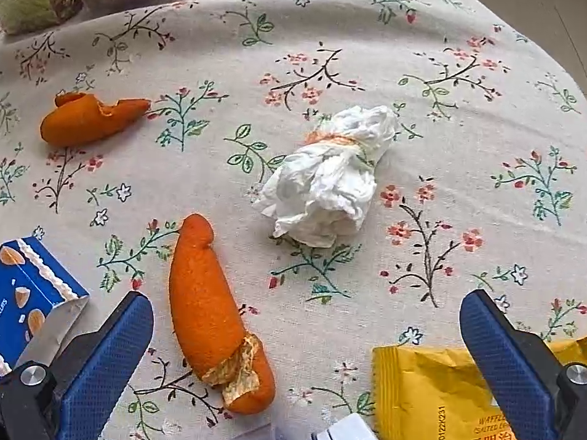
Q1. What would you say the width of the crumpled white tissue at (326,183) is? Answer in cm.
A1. 3.8

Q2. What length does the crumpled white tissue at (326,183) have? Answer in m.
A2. 0.061

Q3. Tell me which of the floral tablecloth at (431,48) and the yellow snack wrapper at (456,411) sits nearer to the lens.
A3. yellow snack wrapper

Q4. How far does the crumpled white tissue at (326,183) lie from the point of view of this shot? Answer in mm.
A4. 141

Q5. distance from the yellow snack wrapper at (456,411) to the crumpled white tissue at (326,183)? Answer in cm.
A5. 10.7

